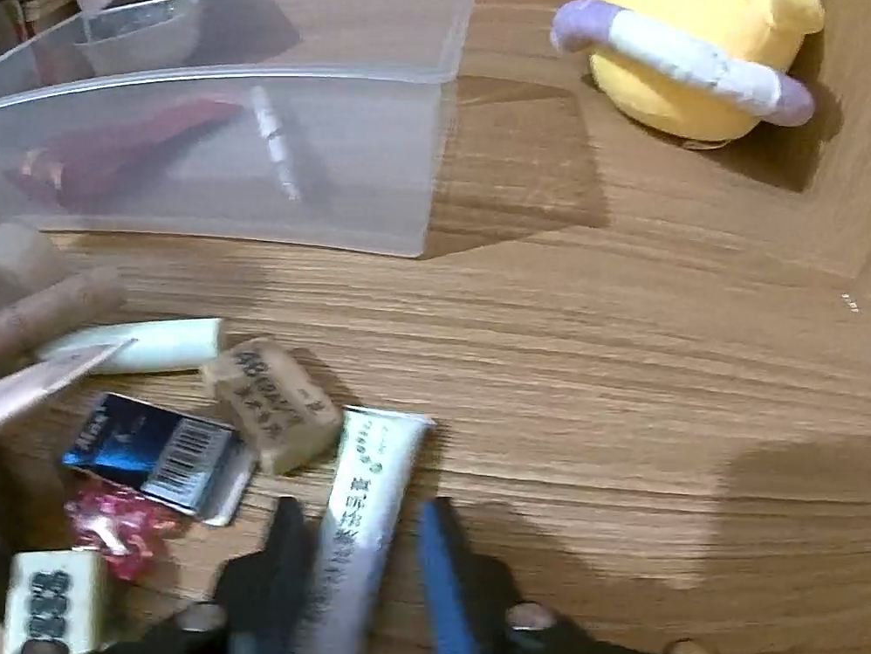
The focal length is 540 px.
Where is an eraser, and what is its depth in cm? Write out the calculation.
Location: (273, 407)
Edge pixels: (238, 431), (309, 374)
Apparent span = √((309 − 238)² + (431 − 374)²) = 91 px
True span ≈ 2.5 cm
Distance = focal length × true span ÷ apparent span = 540 × 2.5 ÷ 91 = 14.8 cm
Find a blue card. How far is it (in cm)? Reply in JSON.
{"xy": [155, 450], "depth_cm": 13.9}
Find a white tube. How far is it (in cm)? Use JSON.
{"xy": [369, 512], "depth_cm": 12.6}
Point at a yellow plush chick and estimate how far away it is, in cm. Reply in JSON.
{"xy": [701, 23], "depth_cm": 17.9}
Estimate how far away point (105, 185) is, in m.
0.194
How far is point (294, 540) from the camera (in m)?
0.105
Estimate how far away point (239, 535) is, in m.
0.131
